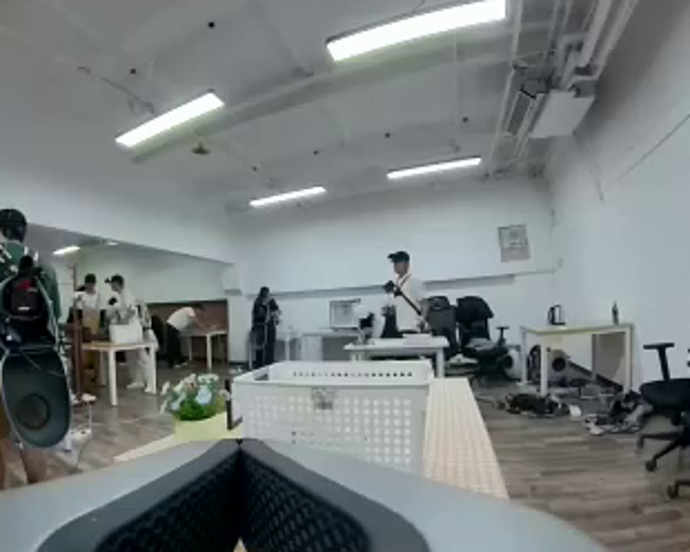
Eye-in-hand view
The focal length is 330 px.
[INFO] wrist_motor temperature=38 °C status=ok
> Estimate the distance between the camera and pixel (41, 36). Measure in centimetres. Roughly is fine.
177 cm, roughly.
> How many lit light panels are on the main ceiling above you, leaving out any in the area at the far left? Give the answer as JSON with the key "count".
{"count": 4}
> What's the range from the camera to the basket @ (337, 421)? Measure in centimetres. Roughly is fine.
54 cm or so.
> Depth to pixel (232, 290), please. Measure in centimetres. Roughly is fine.
627 cm from the camera.
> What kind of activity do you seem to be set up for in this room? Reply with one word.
Manipulation
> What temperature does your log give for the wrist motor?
38 °C
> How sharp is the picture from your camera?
Somewhat soft and low-resolution
> Estimate how far from the lens pixel (228, 72) is. Measure in centimetres. Roughly is fine.
Approximately 304 cm.
